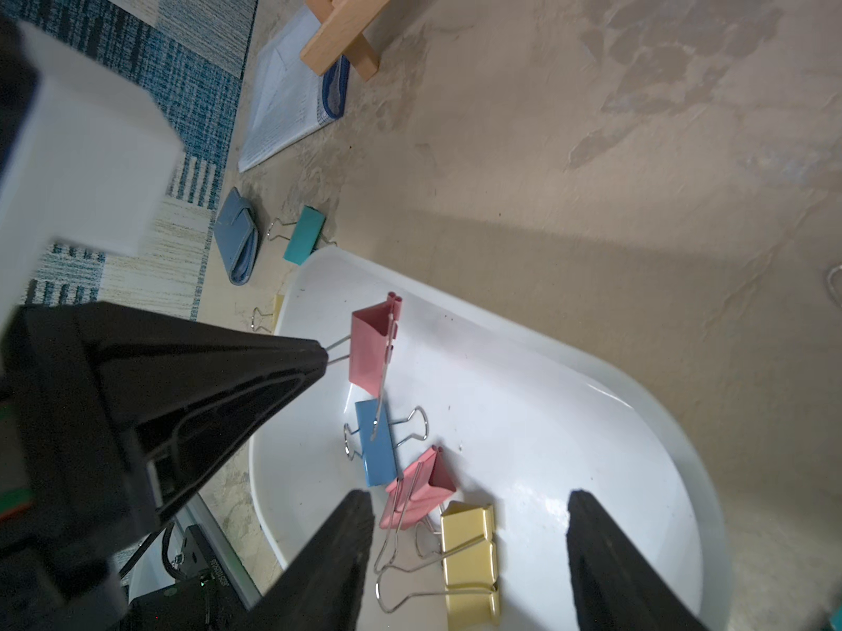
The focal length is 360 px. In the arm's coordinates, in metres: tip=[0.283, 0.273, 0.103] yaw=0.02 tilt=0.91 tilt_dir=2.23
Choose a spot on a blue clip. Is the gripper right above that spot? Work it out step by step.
Blue clip: pixel (376, 448)
Spot straight below the gripper: (588, 465)
Error right in the picture ≈ -0.135 m
Error up in the picture ≈ -0.002 m
Picture right, in the arm's axes = (cos(yaw), sin(yaw)) = (cos(0.02), sin(0.02)) = (1.000, 0.020)
Picture up, in the arm's axes = (-sin(yaw), cos(yaw)) = (-0.020, 1.000)
Move = error right × picture right + error up × picture up = -0.135 × (1.000, 0.020) + (-0.002) × (-0.020, 1.000) = (-0.135, -0.005) m
New position = tip + move = (0.283, 0.273) + (-0.135, -0.005) = (0.148, 0.268) m
Length of the move = √((-0.135)² + (-0.005)²) = 0.135 m
Lined up (within 0.02 m)? 0.135 ≥ 0.02, so no
